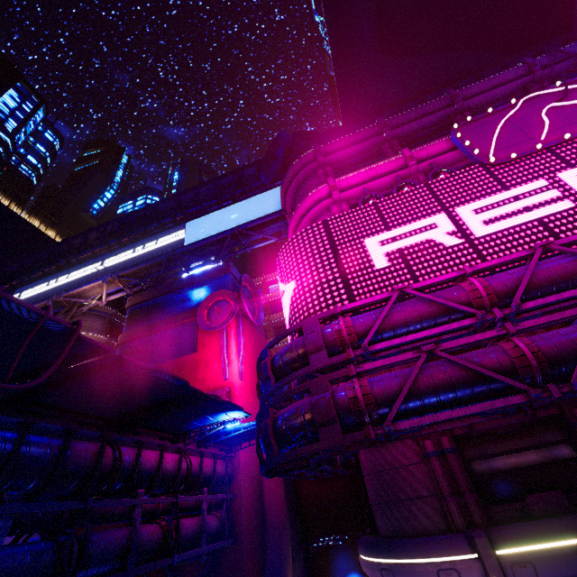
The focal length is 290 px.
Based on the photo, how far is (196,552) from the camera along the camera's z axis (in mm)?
14000

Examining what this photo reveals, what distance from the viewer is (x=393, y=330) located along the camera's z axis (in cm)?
1076

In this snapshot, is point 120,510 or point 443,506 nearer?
point 443,506

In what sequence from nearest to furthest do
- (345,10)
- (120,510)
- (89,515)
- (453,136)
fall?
(89,515), (120,510), (453,136), (345,10)

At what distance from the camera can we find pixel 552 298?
30.5 feet

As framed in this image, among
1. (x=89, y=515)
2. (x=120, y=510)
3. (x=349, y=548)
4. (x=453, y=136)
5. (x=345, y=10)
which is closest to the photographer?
(x=89, y=515)

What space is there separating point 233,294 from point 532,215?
69.2 ft

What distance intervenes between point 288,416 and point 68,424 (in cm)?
765

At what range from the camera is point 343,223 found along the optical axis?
1602 cm

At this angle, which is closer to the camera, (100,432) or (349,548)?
(100,432)

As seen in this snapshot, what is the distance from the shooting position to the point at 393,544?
384 inches

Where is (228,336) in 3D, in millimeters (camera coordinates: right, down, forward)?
(-5332, 4289, 25656)

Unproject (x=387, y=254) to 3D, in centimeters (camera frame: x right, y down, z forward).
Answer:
(478, -164, 1396)

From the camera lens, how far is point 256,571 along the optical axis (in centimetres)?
1762

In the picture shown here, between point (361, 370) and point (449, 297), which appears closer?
point (361, 370)

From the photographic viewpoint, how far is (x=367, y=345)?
1005cm

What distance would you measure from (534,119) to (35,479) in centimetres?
2690

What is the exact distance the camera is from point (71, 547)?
365 inches

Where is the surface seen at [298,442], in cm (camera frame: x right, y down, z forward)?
(38, 557, 1045)

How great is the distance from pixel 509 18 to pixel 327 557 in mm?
54641

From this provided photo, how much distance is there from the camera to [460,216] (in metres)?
13.8

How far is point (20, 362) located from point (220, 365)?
57.9 feet

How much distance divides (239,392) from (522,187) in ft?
72.1
